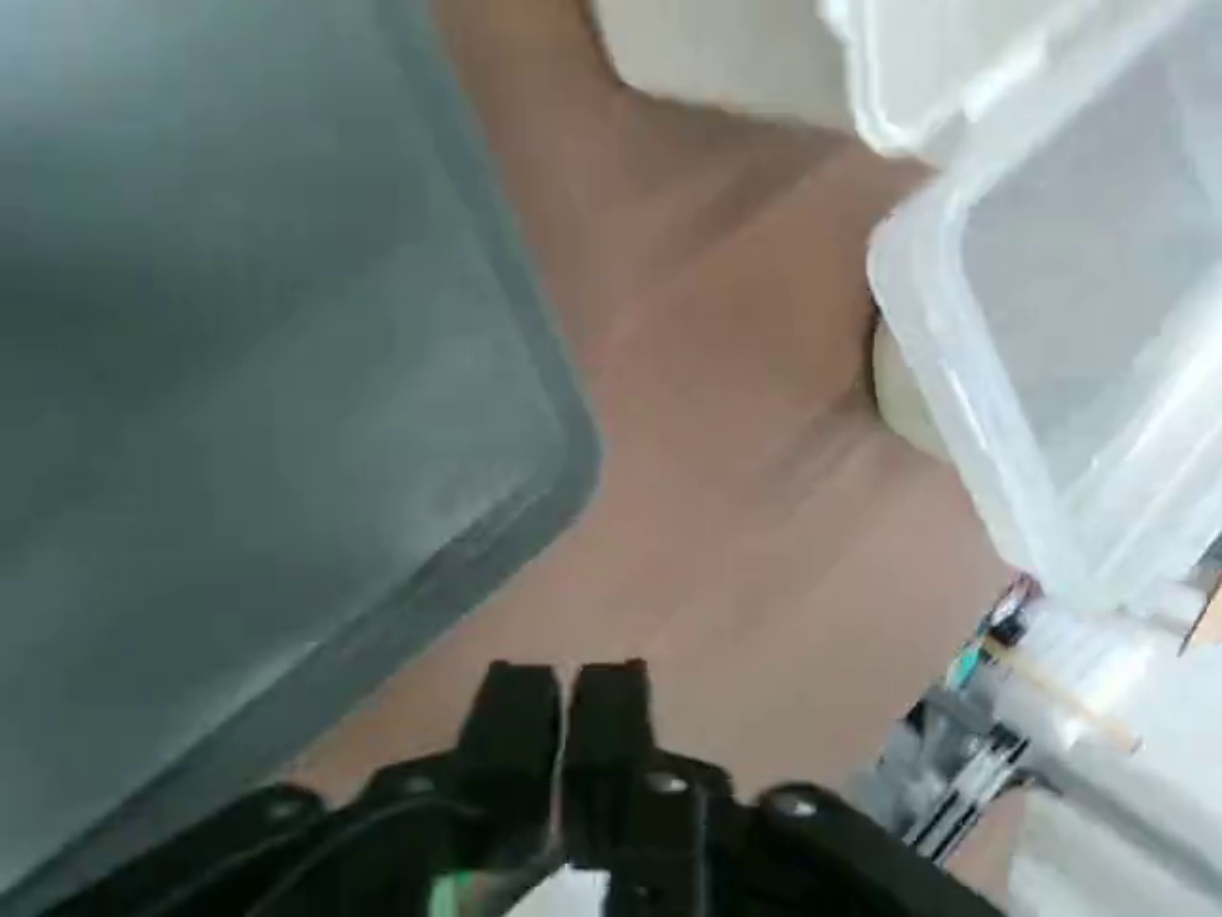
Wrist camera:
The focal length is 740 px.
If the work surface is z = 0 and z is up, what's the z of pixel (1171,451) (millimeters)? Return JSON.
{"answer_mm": 153}

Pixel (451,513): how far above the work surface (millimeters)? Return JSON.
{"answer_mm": 0}

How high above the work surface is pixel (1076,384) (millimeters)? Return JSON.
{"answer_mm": 114}

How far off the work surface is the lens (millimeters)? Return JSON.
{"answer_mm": 214}

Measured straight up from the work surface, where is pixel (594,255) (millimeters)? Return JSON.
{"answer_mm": 0}

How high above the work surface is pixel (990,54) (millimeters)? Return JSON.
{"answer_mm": 103}

